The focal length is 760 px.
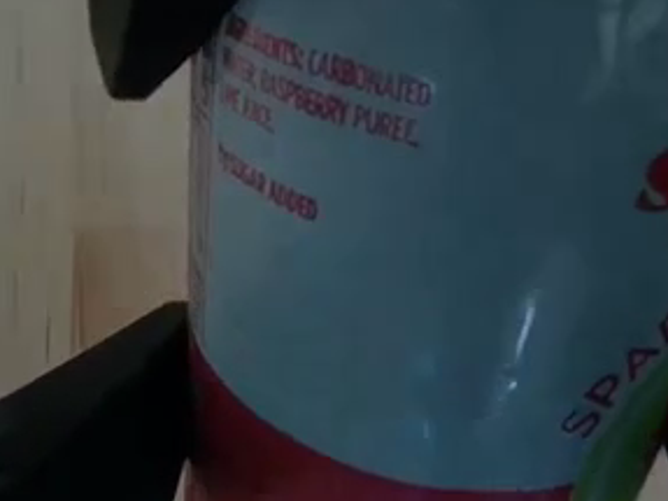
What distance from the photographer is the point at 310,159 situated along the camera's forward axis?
6.2 centimetres

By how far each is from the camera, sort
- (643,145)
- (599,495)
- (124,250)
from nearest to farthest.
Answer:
1. (643,145)
2. (599,495)
3. (124,250)

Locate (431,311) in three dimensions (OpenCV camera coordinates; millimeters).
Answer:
(8, 5, 64)

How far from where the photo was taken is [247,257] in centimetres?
7.0

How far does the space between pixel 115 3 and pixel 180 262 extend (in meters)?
0.175

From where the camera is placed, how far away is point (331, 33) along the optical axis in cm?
5.8

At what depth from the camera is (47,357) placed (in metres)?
0.216

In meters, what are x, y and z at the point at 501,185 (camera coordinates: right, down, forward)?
(0.013, -0.005, 0.058)

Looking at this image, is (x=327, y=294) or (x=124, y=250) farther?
(x=124, y=250)

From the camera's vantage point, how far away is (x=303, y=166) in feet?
0.206

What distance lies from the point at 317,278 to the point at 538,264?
19 millimetres

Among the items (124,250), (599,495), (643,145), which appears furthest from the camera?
(124,250)

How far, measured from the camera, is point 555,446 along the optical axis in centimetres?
7.1

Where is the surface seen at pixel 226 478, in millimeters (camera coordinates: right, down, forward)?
(-12, 25, 86)

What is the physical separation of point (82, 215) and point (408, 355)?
6.95 inches

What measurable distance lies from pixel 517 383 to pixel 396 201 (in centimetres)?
2.0

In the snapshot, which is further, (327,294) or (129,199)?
(129,199)

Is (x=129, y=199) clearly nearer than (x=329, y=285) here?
No

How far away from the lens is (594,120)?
55 mm

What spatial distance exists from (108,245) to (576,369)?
0.182m

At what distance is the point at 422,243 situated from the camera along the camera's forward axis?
0.061m

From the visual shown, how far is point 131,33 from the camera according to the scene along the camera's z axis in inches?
2.52
